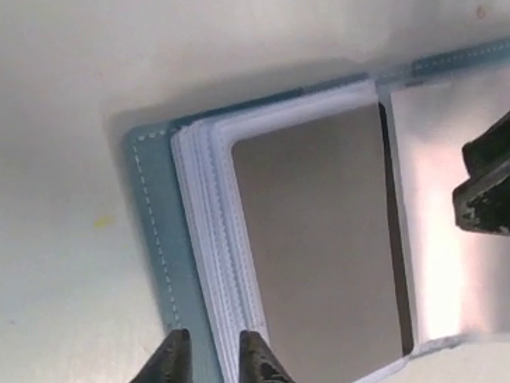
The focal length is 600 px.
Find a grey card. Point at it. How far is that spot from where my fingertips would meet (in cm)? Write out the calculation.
Where the fingertips would meet: at (214, 345), depth ≈ 14.9 cm
Grey card: at (314, 173), depth ≈ 17.9 cm
Forward = object depth − fingertip depth = 17.9 − 14.9 = 3.0 cm
Right of the fingertips ≈ 3.0 cm
Down from the fingertips ≈ -4.7 cm
Straight-line distance = √(forward² + right² + down²) = √(3.0² + 3.0² + (-4.7)²) = 6.3 cm
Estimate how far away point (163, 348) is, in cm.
12.9
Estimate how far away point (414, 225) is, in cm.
20.2
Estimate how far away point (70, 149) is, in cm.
16.0
